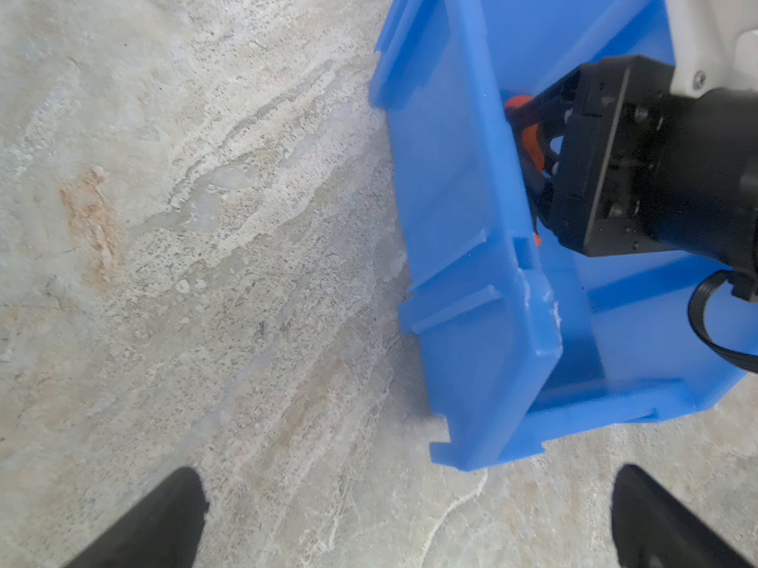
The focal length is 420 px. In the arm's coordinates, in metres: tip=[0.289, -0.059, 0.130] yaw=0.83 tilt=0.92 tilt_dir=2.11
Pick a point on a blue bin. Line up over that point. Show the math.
Blue bin: at (513, 339)
Going straight down, the gripper lands at: (312, 462)
Offset right in the image ≈ 0.043 m
Offset up in the image ≈ 0.037 m
Image right, in the arm's axes = (cos(yaw), sin(yaw)) = (cos(0.83), sin(0.83)) = (0.675, 0.738)
Image up, in the arm's axes = (-sin(yaw), cos(yaw)) = (-0.738, 0.675)
Move = offset right × image right + offset up × image up = 0.043 × (0.675, 0.738) + 0.037 × (-0.738, 0.675) = (0.002, 0.057) m
New position = tip + move = (0.289, -0.059) + (0.002, 0.057) = (0.291, -0.002) m
Length of the move = √(0.002² + 0.057²) = 0.057 m
Lined up already (within 0.02 m)? 0.057 ≥ 0.02, so no
